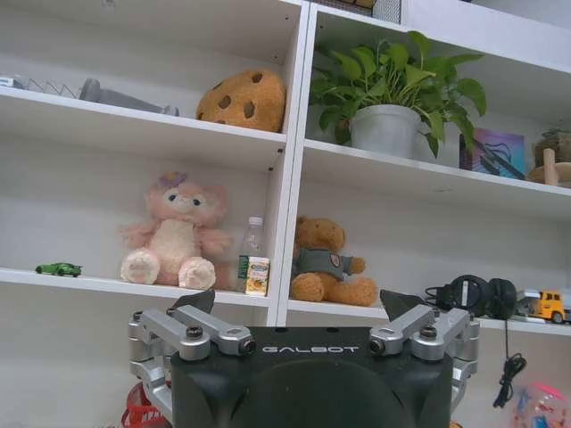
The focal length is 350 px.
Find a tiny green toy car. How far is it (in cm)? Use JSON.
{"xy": [59, 269], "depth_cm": 63.4}
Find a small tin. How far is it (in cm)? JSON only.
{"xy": [258, 276], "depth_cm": 72.3}
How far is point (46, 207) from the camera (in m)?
0.854
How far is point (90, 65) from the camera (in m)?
0.927
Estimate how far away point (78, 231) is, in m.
0.857
